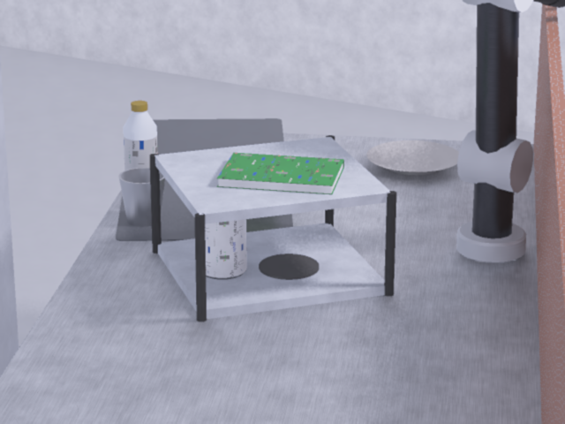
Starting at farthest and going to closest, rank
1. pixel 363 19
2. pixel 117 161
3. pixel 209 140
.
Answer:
pixel 363 19, pixel 117 161, pixel 209 140

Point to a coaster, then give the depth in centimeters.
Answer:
[289, 266], 255.7 centimeters

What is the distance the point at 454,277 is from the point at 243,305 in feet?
1.17

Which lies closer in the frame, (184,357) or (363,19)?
(184,357)

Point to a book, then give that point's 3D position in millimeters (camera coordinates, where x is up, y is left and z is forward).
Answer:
(281, 173), at (59, 2, 2478)

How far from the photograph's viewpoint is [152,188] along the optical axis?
261.4 cm

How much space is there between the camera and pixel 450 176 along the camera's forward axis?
299.9 centimetres

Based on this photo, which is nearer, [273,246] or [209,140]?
[273,246]

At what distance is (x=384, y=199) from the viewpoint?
244.3cm

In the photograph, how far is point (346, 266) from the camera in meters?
2.57

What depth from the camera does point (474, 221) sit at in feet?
8.65

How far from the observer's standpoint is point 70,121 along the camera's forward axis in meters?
5.23

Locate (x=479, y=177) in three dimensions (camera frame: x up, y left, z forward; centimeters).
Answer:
(5.4, -31.5, 259.0)

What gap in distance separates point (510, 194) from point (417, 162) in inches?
18.53

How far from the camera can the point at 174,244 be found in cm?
265.2

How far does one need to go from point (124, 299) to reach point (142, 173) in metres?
0.36

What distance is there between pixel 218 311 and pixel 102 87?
325.0cm

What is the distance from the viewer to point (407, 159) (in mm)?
3073

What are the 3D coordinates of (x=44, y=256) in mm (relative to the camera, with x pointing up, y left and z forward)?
(-115, 614, 4193)
